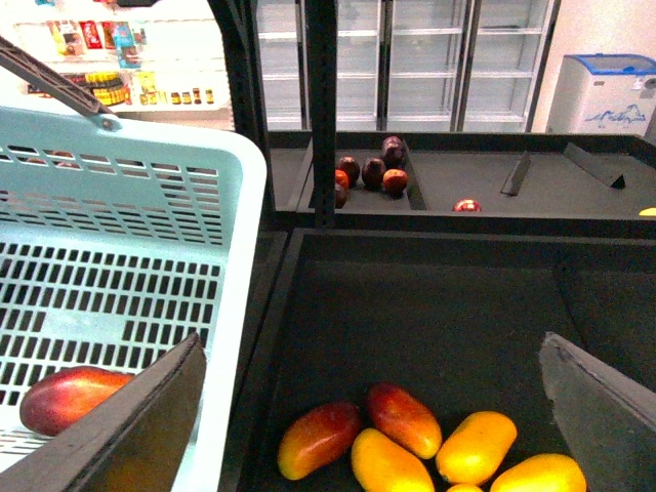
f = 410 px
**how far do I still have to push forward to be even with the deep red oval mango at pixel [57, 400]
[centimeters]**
17.2cm.

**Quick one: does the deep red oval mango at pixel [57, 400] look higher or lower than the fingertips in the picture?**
Lower.

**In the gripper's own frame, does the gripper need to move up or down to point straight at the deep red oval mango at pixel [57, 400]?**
Down.

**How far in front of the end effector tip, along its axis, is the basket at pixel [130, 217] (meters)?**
0.299m.

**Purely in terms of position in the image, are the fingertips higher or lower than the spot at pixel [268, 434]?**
Higher.

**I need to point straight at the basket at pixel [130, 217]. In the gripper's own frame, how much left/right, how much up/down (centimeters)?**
Left 21.1cm, down 10.9cm.

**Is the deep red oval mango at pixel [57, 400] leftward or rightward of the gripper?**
Left.

